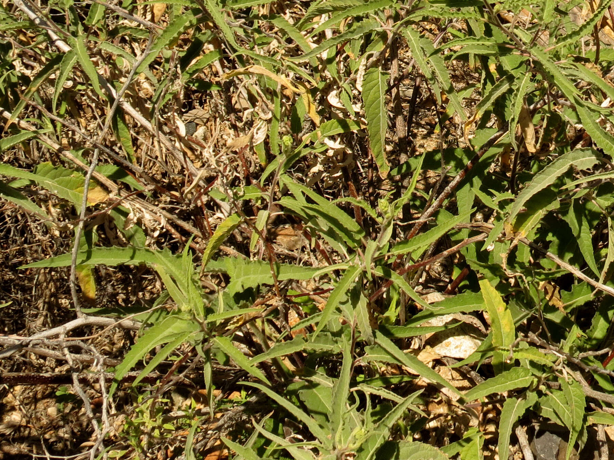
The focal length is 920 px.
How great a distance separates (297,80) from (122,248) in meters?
0.57

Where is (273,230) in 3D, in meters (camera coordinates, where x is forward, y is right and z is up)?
(2.26, -0.08, 0.00)

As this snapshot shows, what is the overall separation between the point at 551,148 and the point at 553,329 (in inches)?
16.8

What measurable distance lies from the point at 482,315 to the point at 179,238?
77 centimetres

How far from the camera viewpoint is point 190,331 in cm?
178

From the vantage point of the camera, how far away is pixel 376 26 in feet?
5.81

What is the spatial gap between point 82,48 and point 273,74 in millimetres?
391

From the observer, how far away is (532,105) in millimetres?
1979

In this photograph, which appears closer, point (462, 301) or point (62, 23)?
point (462, 301)

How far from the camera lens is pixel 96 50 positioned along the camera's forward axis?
2373mm

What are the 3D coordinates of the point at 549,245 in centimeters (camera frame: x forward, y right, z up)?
(211, 56, -4)

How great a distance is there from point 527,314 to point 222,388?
75 cm

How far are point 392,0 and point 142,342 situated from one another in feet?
2.51

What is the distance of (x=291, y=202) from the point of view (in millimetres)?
1953

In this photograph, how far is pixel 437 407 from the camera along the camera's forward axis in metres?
2.25

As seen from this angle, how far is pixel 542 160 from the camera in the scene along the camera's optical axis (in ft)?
6.89

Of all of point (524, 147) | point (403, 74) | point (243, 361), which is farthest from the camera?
point (403, 74)

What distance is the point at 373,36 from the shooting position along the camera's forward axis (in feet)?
6.55

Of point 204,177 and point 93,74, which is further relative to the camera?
point 204,177

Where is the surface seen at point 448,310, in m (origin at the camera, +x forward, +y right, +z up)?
(1.96, 0.30, -0.17)

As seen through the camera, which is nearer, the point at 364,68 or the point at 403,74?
the point at 364,68

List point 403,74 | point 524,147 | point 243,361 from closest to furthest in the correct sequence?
point 243,361 < point 524,147 < point 403,74

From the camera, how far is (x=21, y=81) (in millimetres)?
2508
